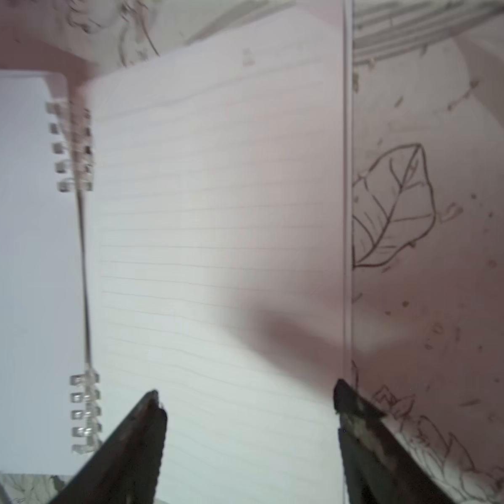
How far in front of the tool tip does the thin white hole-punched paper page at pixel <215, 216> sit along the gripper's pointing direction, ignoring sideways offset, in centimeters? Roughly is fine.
6 cm or so.
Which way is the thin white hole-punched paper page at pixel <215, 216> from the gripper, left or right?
It's left for the thin white hole-punched paper page at pixel <215, 216>.
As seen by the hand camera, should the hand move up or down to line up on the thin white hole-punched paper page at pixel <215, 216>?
It has to go up to point at the thin white hole-punched paper page at pixel <215, 216>.
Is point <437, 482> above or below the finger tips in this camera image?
Point <437, 482> appears below the finger tips in the camera image.
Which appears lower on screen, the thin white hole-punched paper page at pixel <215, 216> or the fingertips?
In the picture, the fingertips appear lower than the thin white hole-punched paper page at pixel <215, 216>.
